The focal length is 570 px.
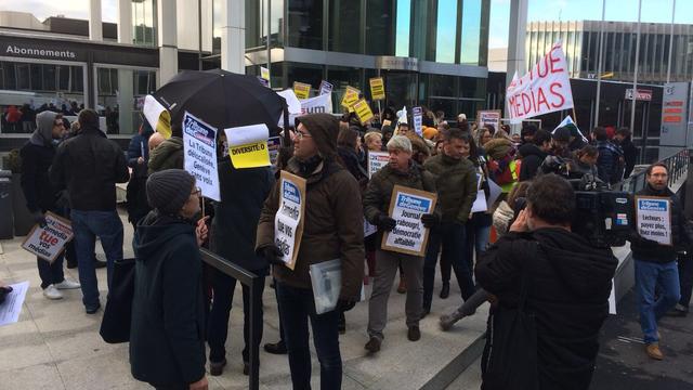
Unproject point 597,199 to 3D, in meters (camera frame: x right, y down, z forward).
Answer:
(1.42, 0.03, 3.23)

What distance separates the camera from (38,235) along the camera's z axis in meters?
6.07

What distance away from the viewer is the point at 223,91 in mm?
4547

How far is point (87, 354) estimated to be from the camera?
477 centimetres

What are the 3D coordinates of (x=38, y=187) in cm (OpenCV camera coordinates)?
(-345, -8, 640)

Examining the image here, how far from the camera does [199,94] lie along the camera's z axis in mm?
4430

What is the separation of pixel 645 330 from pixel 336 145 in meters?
4.01

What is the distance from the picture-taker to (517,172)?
24.9 feet

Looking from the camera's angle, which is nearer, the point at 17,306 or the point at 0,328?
the point at 17,306

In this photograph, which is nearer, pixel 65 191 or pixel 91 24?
pixel 65 191

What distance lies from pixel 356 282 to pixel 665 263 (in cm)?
378

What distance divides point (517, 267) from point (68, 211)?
609 centimetres

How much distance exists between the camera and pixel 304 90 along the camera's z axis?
441 inches

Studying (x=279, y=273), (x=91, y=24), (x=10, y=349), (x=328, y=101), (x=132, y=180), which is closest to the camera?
(x=279, y=273)

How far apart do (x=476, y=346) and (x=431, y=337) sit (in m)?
0.42

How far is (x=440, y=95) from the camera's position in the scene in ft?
89.7

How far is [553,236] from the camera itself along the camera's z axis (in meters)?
2.63

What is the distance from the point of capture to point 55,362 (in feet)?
15.1

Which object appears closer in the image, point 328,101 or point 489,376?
point 489,376

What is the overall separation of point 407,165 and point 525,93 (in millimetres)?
4880

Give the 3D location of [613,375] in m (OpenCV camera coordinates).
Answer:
(2.39, 1.61, 5.11)

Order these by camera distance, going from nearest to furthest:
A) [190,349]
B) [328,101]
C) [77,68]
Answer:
1. [190,349]
2. [328,101]
3. [77,68]

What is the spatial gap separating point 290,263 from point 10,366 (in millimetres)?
2698
